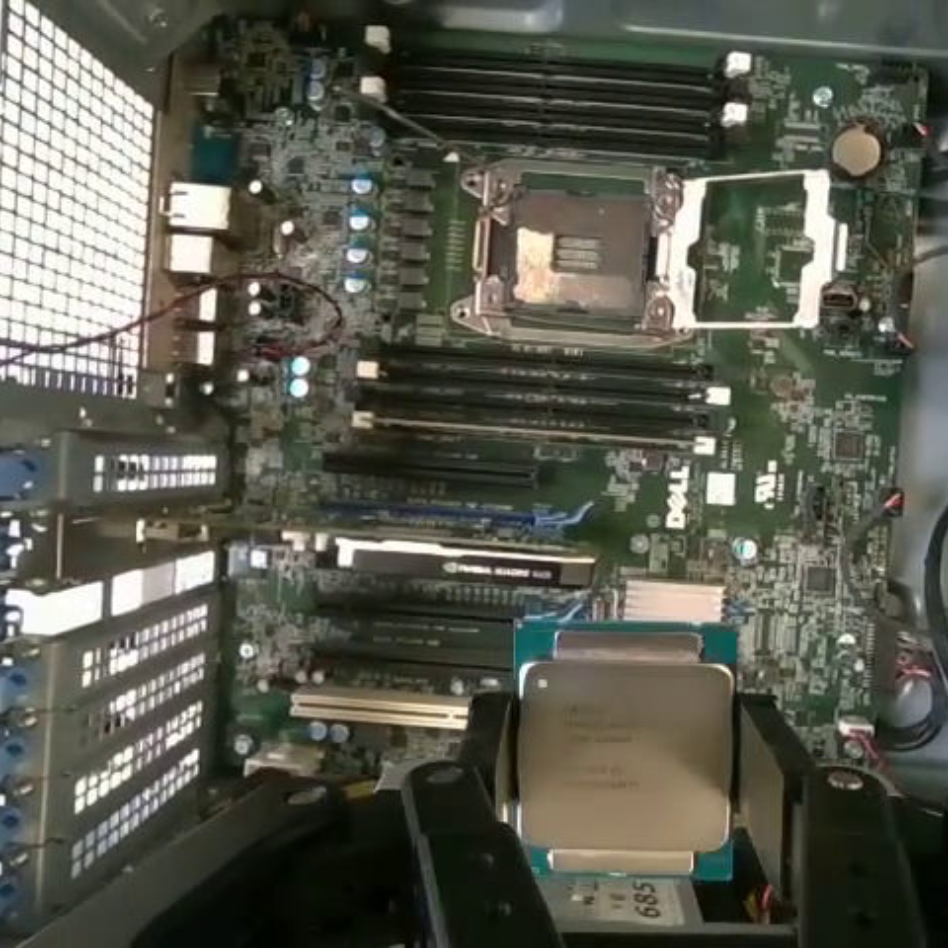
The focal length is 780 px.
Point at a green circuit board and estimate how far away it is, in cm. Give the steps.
Position in the image: (512, 354)
Edge pixels: (237, 393), (898, 428)
Span in pixels = sqrt((898 - 237)^2 + (428 - 393)^2) = 662 px
Real span ≈ 28.4 cm
Depth = focal length * real span / span in pixels = 780 * 28.4 / 662 = 33.5 cm
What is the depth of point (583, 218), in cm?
32.9
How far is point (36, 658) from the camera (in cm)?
22.6
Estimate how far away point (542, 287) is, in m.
0.330
